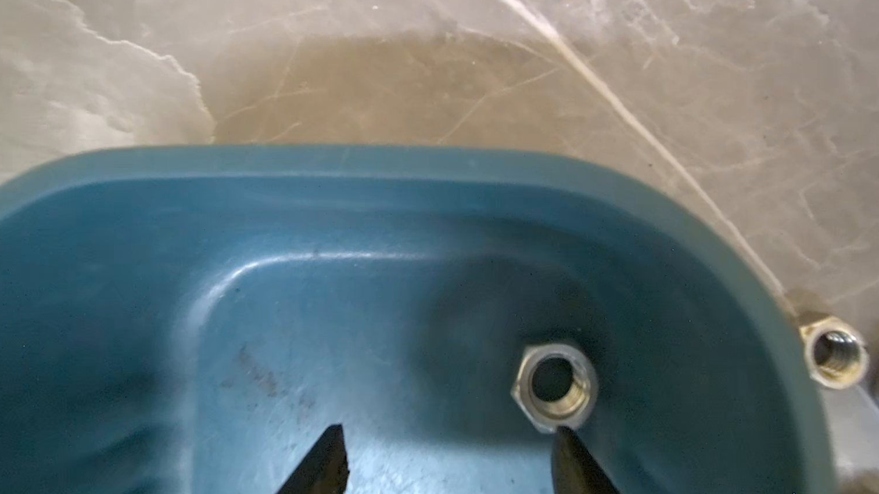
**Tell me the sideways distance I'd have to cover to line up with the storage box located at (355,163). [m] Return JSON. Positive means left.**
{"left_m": 0.015}

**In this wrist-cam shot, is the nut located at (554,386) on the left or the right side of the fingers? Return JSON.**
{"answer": "right"}

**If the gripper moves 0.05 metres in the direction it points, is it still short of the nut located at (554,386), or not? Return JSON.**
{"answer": false}

